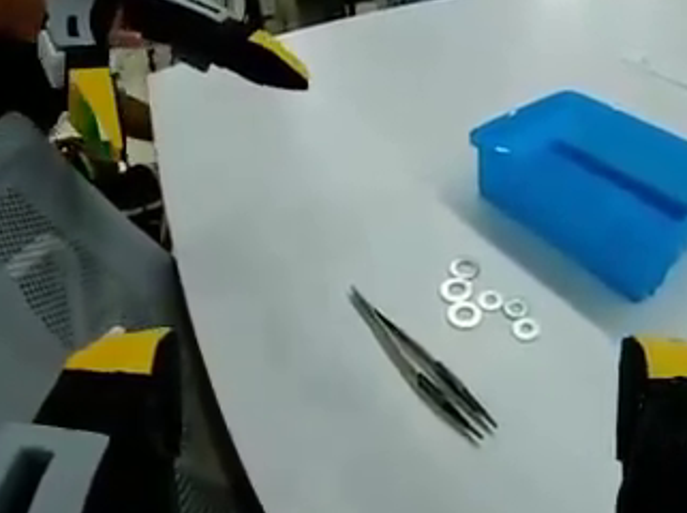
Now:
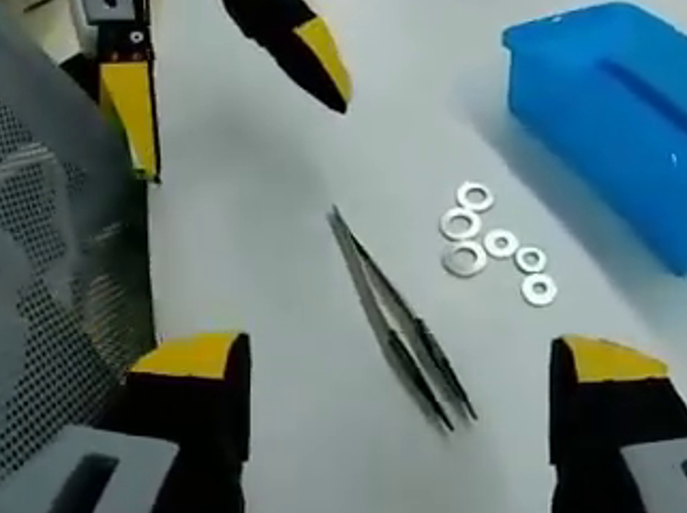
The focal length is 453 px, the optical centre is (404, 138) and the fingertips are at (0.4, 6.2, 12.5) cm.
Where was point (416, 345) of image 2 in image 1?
[439, 382]
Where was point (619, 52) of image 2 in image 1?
[567, 134]
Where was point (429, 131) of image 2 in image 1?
[416, 218]
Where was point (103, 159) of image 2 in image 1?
[128, 255]
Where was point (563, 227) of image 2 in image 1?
[537, 280]
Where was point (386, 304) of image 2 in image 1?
[409, 354]
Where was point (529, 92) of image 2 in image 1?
[496, 179]
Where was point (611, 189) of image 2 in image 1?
[571, 244]
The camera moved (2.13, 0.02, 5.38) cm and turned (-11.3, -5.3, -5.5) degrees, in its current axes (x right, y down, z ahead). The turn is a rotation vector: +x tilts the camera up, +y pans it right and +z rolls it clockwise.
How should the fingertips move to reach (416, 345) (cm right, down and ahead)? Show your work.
Match in image 1: (439, 382)
Lens distortion: too large to triangulate
Estimated depth ≈ 16.7 cm
Right of the camera ≈ 0.5 cm
Down from the camera ≈ 8.3 cm
Offset = (right, down, depth) - fingertips = (0.5, 8.3, 16.7) - (0.4, 6.2, 12.5) = (0.1, 2.1, 4.2) cm
Between the fingers? no
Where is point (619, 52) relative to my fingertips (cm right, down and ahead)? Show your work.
Match in image 1: (567, 134)
Lens distortion: too large to triangulate
Estimated depth ≈ 30.2 cm
Right of the camera ≈ 15.8 cm
Down from the camera ≈ -6.3 cm
Offset = (right, down, depth) - fingertips = (15.8, -6.3, 30.2) - (0.4, 6.2, 12.5) = (15.4, -12.5, 17.7) cm
Between the fingers? no
